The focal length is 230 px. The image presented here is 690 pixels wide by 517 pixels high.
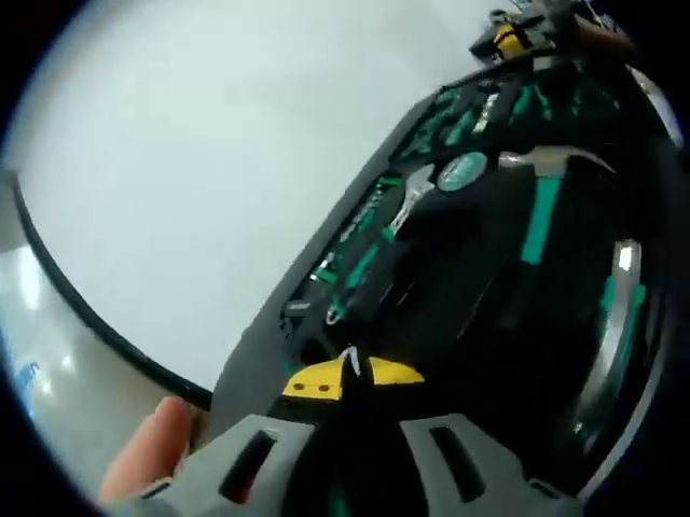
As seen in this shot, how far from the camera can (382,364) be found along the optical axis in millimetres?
97

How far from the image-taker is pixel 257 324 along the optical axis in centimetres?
52.5

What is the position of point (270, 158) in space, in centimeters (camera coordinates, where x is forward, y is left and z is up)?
(52.3, 20.7, 25.5)

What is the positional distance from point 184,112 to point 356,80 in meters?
0.516

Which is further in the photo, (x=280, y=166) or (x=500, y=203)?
(x=280, y=166)

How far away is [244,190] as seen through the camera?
20.22 inches

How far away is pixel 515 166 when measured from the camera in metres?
0.130

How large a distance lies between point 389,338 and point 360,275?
85 mm

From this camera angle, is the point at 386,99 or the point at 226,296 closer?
the point at 226,296

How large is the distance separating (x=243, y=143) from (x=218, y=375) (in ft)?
2.212

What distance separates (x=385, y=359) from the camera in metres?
0.133

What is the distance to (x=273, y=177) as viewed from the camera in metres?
0.537

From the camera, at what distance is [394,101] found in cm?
62.3

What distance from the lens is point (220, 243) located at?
20.26 inches

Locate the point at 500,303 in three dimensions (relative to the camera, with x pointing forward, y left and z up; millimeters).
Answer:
(96, -76, -23)

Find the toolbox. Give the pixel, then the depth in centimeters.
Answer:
[453, 323], 11.2 centimeters

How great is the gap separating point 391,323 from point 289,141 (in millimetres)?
554

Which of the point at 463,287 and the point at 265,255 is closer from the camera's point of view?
the point at 463,287
